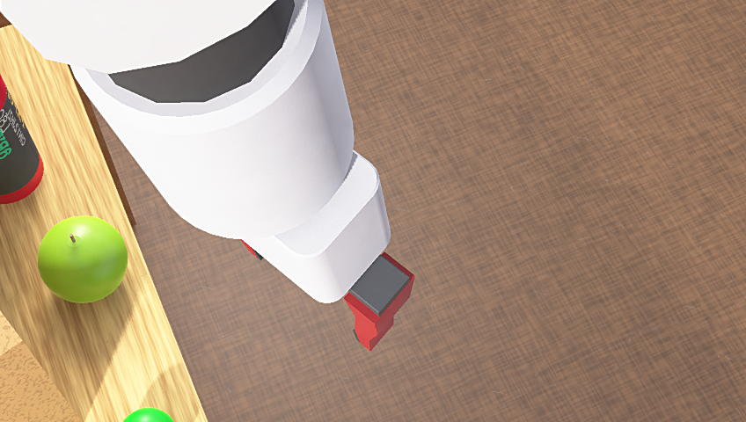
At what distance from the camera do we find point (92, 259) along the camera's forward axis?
807 millimetres

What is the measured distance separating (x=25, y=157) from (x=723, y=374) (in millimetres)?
1176

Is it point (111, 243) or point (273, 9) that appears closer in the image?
point (273, 9)

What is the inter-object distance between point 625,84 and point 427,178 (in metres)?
0.40

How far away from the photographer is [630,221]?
1.79 m

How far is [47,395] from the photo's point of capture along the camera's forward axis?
28.78 inches

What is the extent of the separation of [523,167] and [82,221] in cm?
111.8

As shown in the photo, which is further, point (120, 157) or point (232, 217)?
point (120, 157)

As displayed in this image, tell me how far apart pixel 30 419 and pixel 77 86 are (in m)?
0.76

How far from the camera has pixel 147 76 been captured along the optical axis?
0.753ft

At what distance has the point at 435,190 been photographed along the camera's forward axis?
180.8cm

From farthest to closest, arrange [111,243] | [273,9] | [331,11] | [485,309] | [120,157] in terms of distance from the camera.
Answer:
[331,11], [120,157], [485,309], [111,243], [273,9]

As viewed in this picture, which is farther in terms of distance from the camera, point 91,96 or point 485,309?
point 485,309

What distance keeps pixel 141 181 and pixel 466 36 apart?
0.63 metres

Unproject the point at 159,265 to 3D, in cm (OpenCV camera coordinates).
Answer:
(-34.1, 8.8, 173.4)

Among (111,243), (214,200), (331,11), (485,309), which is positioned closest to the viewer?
(214,200)

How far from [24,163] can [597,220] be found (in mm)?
1127

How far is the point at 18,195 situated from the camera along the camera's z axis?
0.89 meters

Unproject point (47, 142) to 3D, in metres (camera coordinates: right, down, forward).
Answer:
(-0.276, -0.058, 0.921)

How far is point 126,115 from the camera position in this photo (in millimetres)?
243

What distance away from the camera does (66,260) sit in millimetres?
804

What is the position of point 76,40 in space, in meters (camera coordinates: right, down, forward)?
(-0.048, -0.028, 0.176)

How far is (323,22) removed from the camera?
25.2 cm
